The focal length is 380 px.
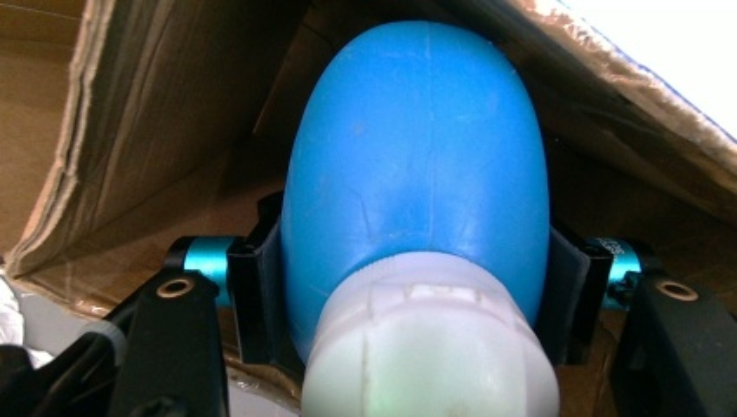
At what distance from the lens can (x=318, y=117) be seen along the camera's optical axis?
84mm

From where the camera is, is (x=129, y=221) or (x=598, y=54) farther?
(x=129, y=221)

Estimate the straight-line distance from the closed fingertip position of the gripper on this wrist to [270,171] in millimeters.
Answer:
117

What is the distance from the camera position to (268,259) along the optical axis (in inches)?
3.18

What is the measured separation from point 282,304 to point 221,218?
0.258 feet

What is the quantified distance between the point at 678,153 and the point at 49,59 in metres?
0.227

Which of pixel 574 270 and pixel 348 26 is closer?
pixel 574 270

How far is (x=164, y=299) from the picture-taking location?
66 mm

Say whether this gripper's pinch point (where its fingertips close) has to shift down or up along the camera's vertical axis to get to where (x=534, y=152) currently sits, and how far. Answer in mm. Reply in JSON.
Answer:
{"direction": "up", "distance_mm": 20}

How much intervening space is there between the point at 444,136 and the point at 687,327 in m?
0.052

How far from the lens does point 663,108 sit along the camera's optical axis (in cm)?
6.5

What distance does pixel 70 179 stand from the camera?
0.237 feet

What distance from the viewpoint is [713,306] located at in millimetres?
66

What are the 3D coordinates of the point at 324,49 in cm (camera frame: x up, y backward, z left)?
(9.0, -21.3, 2.5)

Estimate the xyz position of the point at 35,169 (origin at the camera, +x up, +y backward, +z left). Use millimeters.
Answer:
(11, -107, 95)

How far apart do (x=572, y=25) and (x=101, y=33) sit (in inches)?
3.04

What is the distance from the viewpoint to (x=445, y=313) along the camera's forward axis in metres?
0.055

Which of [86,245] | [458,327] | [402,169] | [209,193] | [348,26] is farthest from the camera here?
[348,26]

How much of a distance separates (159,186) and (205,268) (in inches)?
2.60

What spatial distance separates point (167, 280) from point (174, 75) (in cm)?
5.4

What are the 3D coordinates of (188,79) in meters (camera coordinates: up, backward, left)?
(0.036, -0.104, 0.050)

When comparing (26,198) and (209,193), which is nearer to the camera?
(26,198)

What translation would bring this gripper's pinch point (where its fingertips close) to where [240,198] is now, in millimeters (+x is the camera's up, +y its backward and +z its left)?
(12, -59, 68)

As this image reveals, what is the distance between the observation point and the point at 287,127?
0.229 metres

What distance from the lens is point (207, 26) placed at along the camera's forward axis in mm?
100

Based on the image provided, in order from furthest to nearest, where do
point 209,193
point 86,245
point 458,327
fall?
point 209,193, point 86,245, point 458,327

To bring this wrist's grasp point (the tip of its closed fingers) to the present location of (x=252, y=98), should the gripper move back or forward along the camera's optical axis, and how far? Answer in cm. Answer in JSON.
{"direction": "forward", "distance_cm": 7.8}
